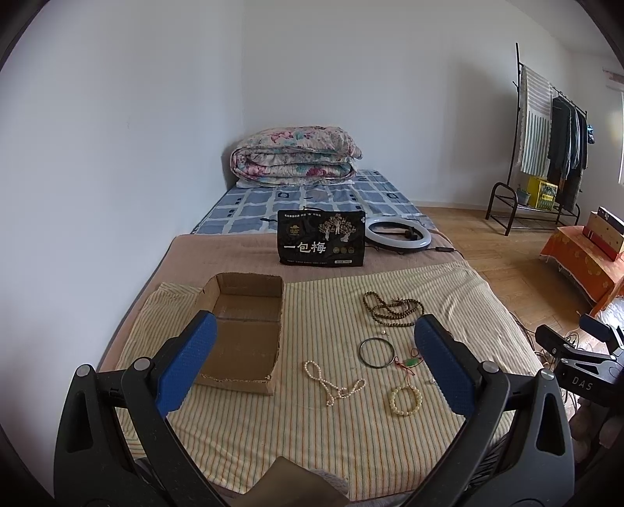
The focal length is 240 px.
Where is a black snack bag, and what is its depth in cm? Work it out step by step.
Position in the image: (321, 238)
Endpoints: (277, 238), (366, 238)
Span in the image = 366 - 277 = 89 px
Physical span ≈ 23.8 cm
Depth = focal length · physical span / span in the image = 240 · 23.8 / 89 = 64.2 cm
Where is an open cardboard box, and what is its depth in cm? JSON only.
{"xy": [242, 332], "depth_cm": 44.8}
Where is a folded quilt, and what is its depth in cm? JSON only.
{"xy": [295, 154], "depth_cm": 127.1}
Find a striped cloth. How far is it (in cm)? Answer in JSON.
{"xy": [335, 429], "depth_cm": 28.7}
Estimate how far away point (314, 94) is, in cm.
149.1
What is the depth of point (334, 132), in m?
1.236
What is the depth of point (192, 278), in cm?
59.6
